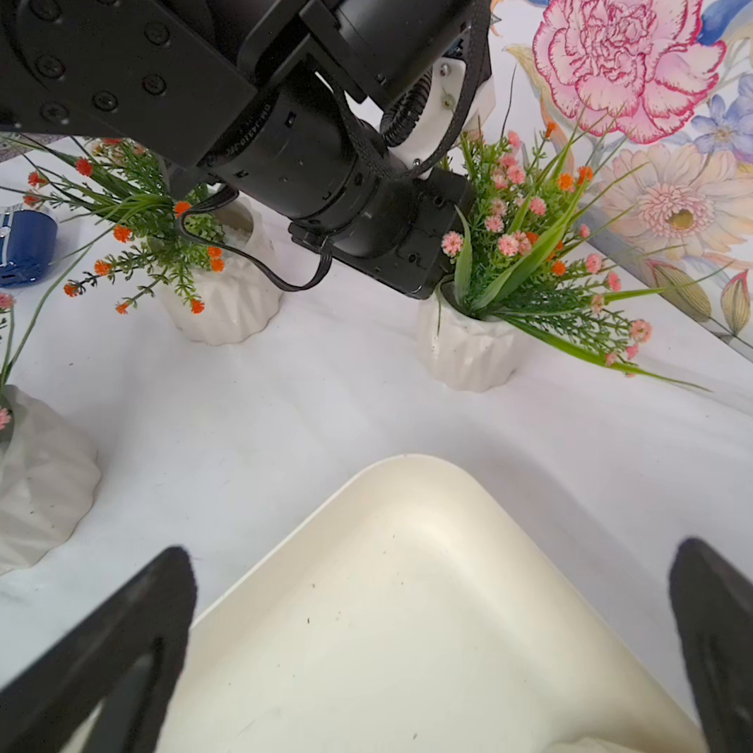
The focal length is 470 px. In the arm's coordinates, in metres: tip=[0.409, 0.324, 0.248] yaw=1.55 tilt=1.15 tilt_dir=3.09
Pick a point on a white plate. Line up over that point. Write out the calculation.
White plate: at (405, 631)
Spot straight below the gripper: (391, 675)
Offset right in the image ≈ 0.007 m
Offset up in the image ≈ 0.019 m
Image right, in the arm's axes = (cos(yaw), sin(yaw)) = (cos(1.55), sin(1.55)) = (0.021, 1.000)
Image up, in the arm's axes = (-sin(yaw), cos(yaw)) = (-1.000, 0.021)
Move = offset right * image right + offset up * image up = 0.007 * (0.021, 1.000) + 0.019 * (-1.000, 0.021) = (-0.019, 0.007) m
Goal = tip + move = (0.409, 0.324) + (-0.019, 0.007) = (0.390, 0.331) m
Length of the move = sqrt((-0.019)^2 + 0.007^2) = 0.02025 m
Already lined up (within 0.02 m)? 0.02025 >= 0.02, so no
